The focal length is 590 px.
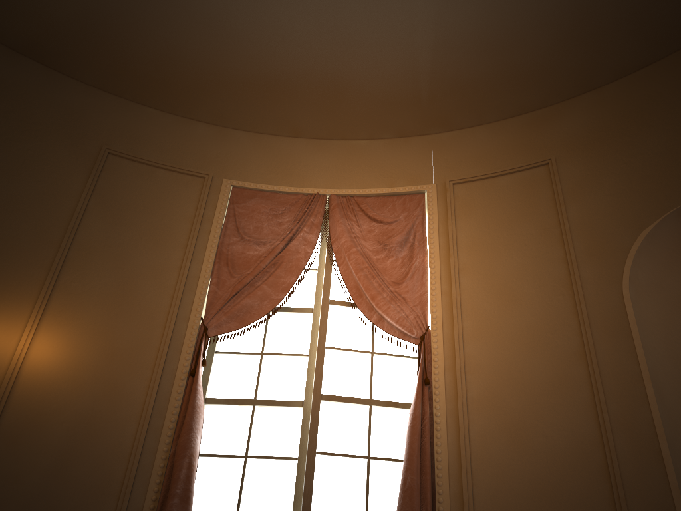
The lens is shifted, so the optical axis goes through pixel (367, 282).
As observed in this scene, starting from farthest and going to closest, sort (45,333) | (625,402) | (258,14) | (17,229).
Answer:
(258,14) > (17,229) > (45,333) > (625,402)

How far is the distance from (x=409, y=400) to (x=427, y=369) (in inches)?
9.5

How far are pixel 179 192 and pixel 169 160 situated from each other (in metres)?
0.28

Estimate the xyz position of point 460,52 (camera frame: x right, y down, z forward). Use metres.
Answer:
(0.58, -1.43, 3.67)

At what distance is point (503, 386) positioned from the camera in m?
3.01

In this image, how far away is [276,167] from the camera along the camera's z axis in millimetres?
4101

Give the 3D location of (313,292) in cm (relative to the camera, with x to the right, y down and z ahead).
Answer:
(-35, 6, 377)

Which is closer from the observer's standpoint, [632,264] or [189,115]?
[632,264]

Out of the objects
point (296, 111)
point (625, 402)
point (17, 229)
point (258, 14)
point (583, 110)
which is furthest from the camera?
point (296, 111)

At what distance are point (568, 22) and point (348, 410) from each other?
260 cm

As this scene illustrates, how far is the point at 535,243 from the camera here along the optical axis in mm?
3427

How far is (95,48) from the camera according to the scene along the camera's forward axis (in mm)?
3744

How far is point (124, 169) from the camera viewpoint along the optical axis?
12.3ft

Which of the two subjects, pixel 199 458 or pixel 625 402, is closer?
pixel 625 402

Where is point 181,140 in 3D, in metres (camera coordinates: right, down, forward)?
(-1.28, -0.98, 4.05)

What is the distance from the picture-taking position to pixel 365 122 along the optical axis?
4146 mm

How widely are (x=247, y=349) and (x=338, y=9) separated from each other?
6.84ft

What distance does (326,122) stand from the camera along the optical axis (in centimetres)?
416

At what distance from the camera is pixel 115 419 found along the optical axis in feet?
9.63

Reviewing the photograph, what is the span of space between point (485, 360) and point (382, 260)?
935mm

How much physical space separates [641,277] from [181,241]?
2.65 metres

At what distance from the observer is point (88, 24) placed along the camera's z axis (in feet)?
11.8

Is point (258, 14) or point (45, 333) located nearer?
point (45, 333)
